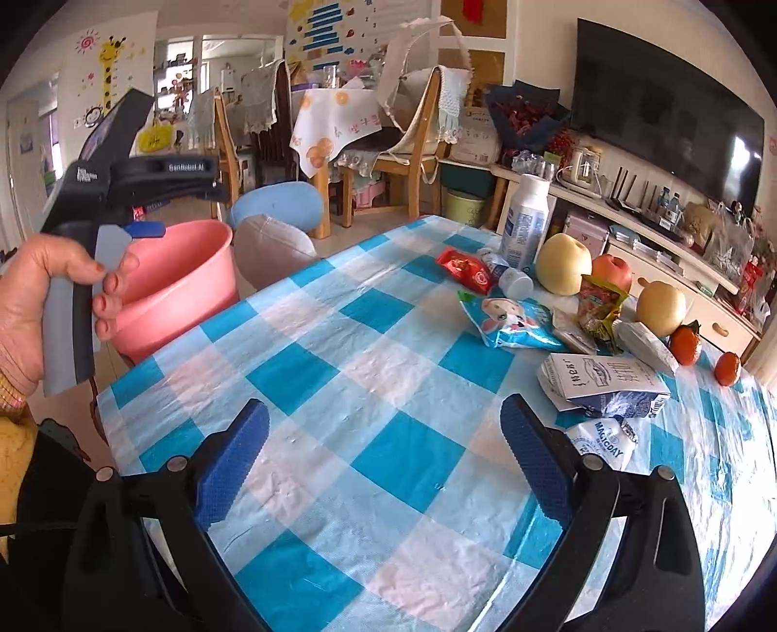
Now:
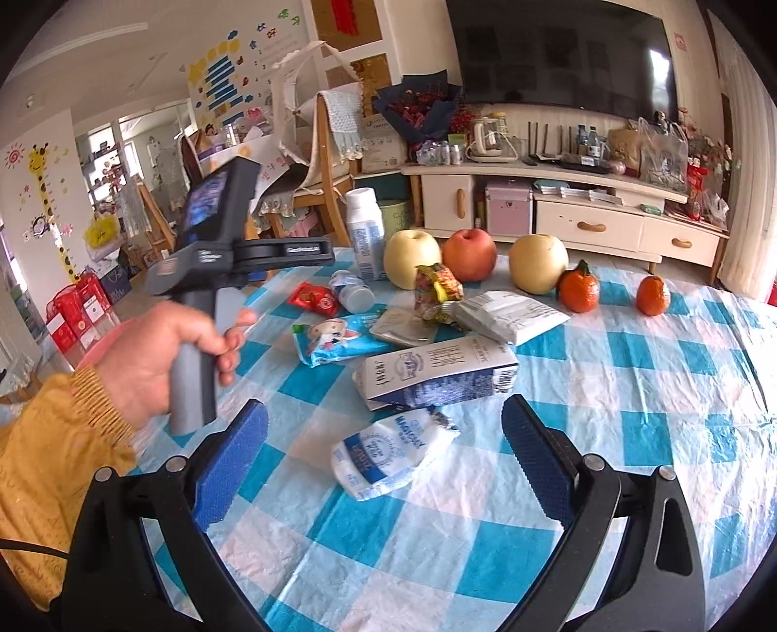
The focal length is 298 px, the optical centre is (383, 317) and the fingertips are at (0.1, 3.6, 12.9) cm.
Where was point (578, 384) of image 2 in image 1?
[687, 424]
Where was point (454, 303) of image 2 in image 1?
[620, 322]
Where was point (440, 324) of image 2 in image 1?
[596, 338]
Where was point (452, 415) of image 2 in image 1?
[633, 429]
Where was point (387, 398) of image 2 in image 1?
[584, 401]
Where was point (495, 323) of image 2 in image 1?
[657, 353]
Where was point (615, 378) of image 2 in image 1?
[705, 427]
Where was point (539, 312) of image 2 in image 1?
[669, 354]
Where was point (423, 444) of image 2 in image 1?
[621, 452]
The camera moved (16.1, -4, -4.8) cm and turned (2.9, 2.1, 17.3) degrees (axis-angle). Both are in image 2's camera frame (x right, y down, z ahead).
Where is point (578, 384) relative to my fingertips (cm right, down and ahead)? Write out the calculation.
Same point in image 1: (687, 424)
Lens distortion: too large to triangulate
Estimated depth ≈ 23.3 cm
Right of the camera ≈ 18.4 cm
Down from the camera ≈ 6.3 cm
From the fingertips = (right, down, depth) − fingertips = (18.4, 6.3, 23.3) − (0.1, 3.6, 12.9) = (18.3, 2.7, 10.4) cm
Between the fingers? no
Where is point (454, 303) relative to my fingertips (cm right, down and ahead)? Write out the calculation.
Same point in image 1: (620, 322)
Lens distortion: too large to triangulate
Estimated depth ≈ 29.4 cm
Right of the camera = (x − centre x) × depth / focal length = (454 − 383) × 29.4 / 298 = 7.0 cm
Down from the camera = (y − centre y) × depth / focal length = (303 − 317) × 29.4 / 298 = -1.4 cm
From the fingertips = (right, down, depth) − fingertips = (7.0, -1.4, 29.4) − (0.1, 3.6, 12.9) = (6.9, -5.0, 16.5) cm
Between the fingers? no
